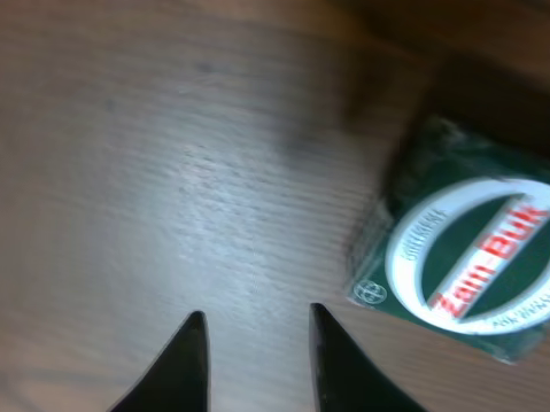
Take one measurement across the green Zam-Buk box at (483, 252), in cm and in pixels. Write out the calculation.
Actual span ≈ 6.5 cm
Opposite edges: (449, 336), (523, 154)
Apparent span = √((523 - 449)² + (336 - 154)²) = 196 px
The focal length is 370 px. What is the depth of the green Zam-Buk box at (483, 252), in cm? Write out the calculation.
Depth = focal length × actual span / apparent span = 370 × 6.5 / 196 = 12.3 cm
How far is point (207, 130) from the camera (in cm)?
13.4
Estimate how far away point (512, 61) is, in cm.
11.1
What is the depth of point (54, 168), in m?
0.151
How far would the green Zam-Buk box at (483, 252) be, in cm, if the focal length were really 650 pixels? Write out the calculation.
Depth = focal length × actual span / apparent span = 650 × 6.5 / 196 = 21.6 cm
